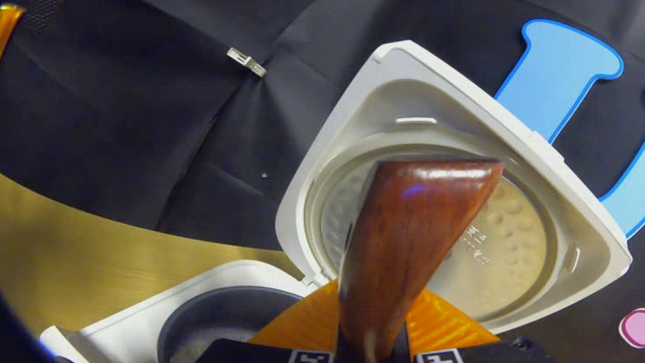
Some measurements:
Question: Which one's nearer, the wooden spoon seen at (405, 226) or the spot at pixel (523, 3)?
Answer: The wooden spoon seen at (405, 226) is nearer.

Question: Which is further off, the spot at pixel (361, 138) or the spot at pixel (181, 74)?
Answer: I think the spot at pixel (181, 74).

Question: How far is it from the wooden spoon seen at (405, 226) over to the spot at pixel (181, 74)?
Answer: It's about 57 cm.

